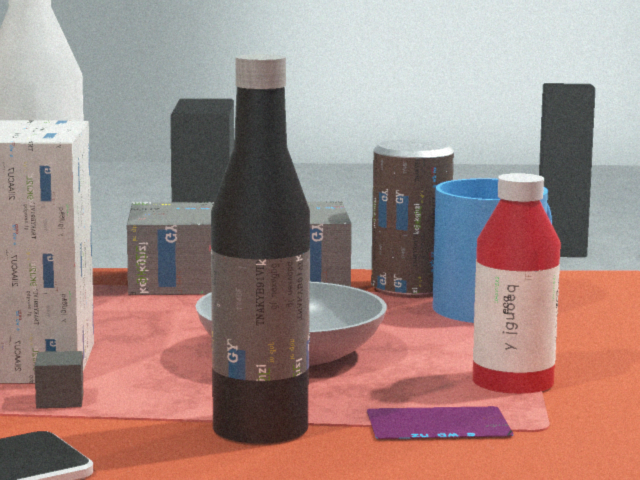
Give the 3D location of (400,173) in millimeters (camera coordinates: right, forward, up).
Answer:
(65, 1237, 54)

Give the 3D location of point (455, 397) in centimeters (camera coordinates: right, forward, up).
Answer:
(9.0, 101.9, -10.4)

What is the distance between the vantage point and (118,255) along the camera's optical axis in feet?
14.043

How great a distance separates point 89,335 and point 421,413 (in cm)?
26.0

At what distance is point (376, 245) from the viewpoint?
1.267 metres

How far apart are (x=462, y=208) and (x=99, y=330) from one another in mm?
291

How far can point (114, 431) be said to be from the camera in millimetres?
955

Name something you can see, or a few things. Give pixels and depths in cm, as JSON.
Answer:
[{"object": "block", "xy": [59, 379], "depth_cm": 98.7}]

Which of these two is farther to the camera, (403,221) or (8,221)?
(403,221)

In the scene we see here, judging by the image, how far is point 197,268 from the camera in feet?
4.133

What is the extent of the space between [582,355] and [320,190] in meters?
4.100

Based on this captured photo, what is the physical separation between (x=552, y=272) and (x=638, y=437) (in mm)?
128

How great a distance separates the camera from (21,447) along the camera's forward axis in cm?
90.4

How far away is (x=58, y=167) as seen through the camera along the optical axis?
1.004 metres

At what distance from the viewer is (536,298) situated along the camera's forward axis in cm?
101.4

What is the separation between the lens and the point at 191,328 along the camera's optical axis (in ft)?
3.839

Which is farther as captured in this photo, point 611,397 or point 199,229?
point 199,229

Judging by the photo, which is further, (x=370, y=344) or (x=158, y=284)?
(x=158, y=284)
